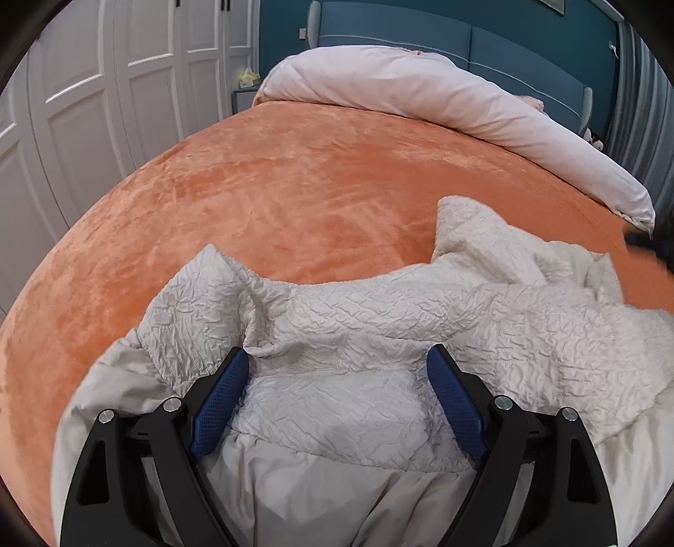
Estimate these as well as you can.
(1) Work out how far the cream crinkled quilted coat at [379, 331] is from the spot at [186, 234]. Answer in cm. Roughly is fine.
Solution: 19 centimetres
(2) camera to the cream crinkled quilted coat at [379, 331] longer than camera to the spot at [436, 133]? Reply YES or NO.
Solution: NO
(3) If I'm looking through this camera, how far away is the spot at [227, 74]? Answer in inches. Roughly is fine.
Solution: 44 inches
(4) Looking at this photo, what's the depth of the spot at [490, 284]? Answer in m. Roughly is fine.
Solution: 0.14 metres
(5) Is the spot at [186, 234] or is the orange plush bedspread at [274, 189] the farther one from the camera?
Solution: The orange plush bedspread at [274, 189]
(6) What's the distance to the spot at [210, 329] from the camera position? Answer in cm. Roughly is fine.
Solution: 12 centimetres
